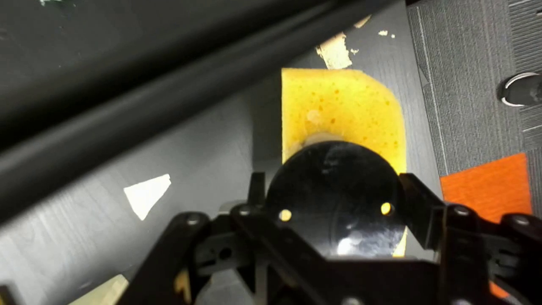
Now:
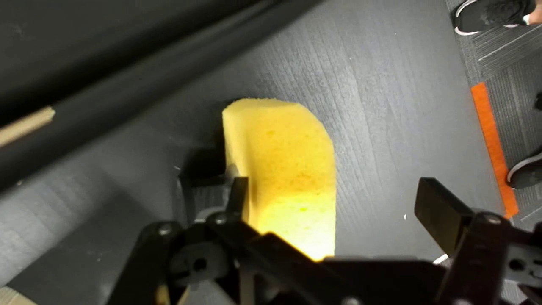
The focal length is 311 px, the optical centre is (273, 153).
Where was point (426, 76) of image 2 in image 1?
hidden
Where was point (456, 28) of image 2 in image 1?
[503, 98]
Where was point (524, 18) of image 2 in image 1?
out of view
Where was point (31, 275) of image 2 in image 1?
[135, 272]
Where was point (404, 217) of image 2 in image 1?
hidden
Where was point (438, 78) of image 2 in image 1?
hidden
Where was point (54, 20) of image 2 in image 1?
[182, 135]
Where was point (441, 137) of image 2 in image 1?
hidden
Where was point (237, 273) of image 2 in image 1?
on the gripper
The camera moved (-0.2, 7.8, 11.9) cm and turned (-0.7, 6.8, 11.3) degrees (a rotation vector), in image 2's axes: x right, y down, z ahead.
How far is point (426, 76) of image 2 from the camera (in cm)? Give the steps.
Same point in image 1: hidden, so can't triangulate
Estimated depth ≈ 24.5 cm
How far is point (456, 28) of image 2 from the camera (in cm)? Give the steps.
Same point in image 1: (503, 98)
Lens distortion: small
Corrected for the turn = (503, 98) rotated by (0.7, -6.8, -11.3) degrees = (437, 61)
Shift in y = 61 − 28 = 33 px
Pixels from centre = 61 − 153 = -92 px
Depth = (focal length × move down − pixels from centre × move ahead) / shift = (311 × 7.8 − (-92) × 11.9) / 33 = (2425.8 − (-1094.8)) / 33 = 3520.6 / 33 = 106.7 cm
